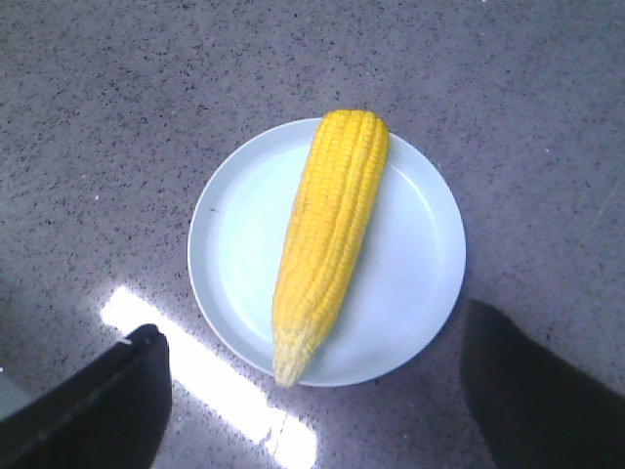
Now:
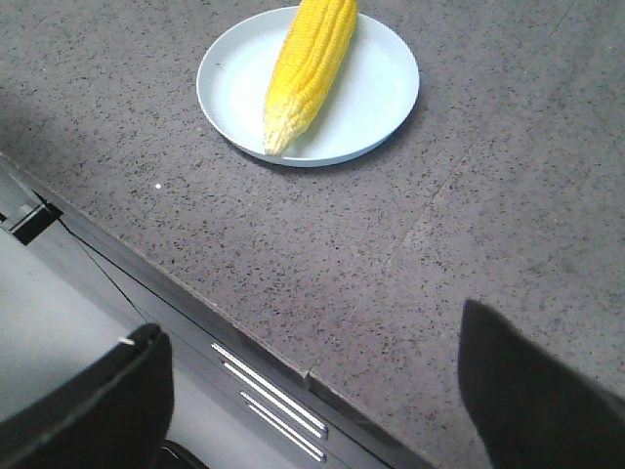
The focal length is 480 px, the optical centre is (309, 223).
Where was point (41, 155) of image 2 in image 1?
[14, 349]
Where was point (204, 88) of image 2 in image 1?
[197, 254]
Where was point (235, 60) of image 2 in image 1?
[233, 197]
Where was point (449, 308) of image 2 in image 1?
out of view
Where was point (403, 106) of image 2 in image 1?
[443, 290]
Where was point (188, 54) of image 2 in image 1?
[174, 180]
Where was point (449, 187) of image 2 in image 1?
hidden
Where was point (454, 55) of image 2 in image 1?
[509, 182]
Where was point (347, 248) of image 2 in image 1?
out of view
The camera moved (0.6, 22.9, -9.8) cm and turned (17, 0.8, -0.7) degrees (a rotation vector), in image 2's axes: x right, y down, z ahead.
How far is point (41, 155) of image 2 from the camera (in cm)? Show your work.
Same point in image 1: (14, 349)
Lens distortion: small
With the camera's turn undone = (14, 349) rotated by (-17, -0.8, 0.7) degrees = (-39, 517)
Shift in y = 517 − 155 = 362 px
Pixels from centre = 517 − 223 = 294 px
Depth = (focal length × move down − pixels from centre × move ahead) / shift = (480 × 22.9 − 294 × (-9.8)) / 362 = (10992 − (-2881.2)) / 362 = 13873.2 / 362 = 38.3 cm
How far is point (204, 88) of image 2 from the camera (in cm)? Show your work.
Same point in image 1: (197, 254)
Lens distortion: small
With the camera's turn undone = (197, 254) rotated by (-17, -0.8, 0.7) degrees = (181, 403)
Shift in y = 403 − 88 = 315 px
Pixels from centre = 403 − 223 = 180 px
Depth = (focal length × move down − pixels from centre × move ahead) / shift = (480 × 22.9 − 180 × (-9.8)) / 315 = (10992 − (-1764)) / 315 = 12756 / 315 = 40.5 cm
